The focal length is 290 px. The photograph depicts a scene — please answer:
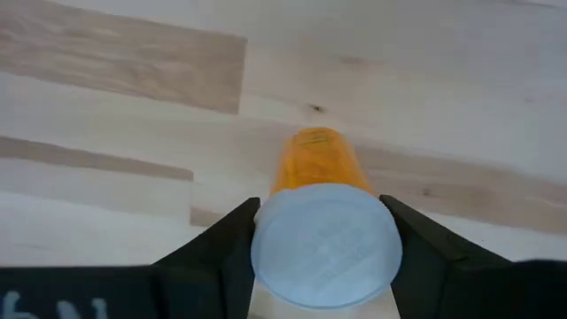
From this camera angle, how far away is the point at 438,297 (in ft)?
0.210

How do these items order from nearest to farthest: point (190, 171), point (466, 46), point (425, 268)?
point (425, 268) → point (466, 46) → point (190, 171)

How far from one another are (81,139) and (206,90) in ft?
0.317

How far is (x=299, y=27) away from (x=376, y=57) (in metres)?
0.049

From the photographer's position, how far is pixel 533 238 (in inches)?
7.87

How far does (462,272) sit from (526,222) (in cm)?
19.3

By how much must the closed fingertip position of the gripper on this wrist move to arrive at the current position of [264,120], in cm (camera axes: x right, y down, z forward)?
(-2.5, -4.5, 7.7)

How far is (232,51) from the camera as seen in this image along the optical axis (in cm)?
17.5

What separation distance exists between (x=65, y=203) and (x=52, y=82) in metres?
0.087

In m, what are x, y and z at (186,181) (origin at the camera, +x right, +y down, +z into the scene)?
(-0.070, 0.014, 0.201)

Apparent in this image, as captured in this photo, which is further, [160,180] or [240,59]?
[160,180]

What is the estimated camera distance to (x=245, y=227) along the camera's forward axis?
0.083 metres

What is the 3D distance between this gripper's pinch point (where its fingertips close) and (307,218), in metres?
0.029

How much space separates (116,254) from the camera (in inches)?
8.76

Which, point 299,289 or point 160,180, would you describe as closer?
point 299,289

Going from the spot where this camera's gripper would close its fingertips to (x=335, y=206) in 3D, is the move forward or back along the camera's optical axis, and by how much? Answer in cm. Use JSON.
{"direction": "back", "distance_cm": 3.0}

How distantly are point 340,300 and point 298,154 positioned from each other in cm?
5.5

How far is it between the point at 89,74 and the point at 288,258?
183 mm

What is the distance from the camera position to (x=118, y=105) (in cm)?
18.9

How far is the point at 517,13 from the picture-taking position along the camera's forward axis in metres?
0.160

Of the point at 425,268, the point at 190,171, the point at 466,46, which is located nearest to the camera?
the point at 425,268

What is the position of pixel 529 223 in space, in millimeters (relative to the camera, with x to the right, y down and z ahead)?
(169, 43, 197)

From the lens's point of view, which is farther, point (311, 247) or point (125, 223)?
point (125, 223)

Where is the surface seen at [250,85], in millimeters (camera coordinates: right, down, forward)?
(-23, -48, 180)

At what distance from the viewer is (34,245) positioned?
224 mm

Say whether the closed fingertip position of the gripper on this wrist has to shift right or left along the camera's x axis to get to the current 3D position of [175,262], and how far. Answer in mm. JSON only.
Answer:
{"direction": "left", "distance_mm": 34}

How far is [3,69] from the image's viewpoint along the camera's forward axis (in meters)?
0.185
